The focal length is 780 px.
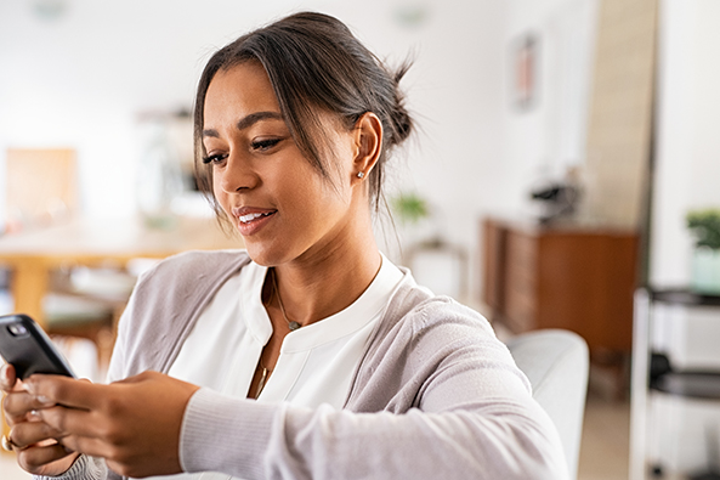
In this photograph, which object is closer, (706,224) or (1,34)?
(706,224)

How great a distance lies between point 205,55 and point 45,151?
6707 mm

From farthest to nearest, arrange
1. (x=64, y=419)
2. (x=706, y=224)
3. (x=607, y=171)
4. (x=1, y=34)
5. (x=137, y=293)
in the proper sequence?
(x=1, y=34) → (x=607, y=171) → (x=706, y=224) → (x=137, y=293) → (x=64, y=419)

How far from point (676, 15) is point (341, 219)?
2682mm

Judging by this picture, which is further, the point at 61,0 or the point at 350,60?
the point at 61,0

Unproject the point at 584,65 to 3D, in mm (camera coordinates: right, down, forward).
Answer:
(1467, -1142, 5107)

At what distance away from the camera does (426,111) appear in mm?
5967

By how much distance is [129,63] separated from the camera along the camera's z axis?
23.8ft

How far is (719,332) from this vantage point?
9.81 ft

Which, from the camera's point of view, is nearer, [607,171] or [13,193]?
[607,171]

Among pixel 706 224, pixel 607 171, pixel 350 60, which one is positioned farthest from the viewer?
pixel 607 171

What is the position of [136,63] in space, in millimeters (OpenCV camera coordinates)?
(-2085, -1643, 7259)

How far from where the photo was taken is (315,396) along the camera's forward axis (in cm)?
97

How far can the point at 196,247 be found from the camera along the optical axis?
3.23 m

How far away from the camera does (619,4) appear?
3959 millimetres

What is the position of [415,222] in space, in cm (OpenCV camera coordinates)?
(47, -14, 662)

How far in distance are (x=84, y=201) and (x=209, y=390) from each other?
7165 mm

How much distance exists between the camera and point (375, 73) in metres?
1.03

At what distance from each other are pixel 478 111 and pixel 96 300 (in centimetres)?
463

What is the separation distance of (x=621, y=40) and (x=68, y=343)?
3406mm

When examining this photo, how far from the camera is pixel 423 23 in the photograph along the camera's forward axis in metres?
7.20

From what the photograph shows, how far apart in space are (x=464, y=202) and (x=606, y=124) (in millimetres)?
3117

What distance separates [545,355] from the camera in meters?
1.14
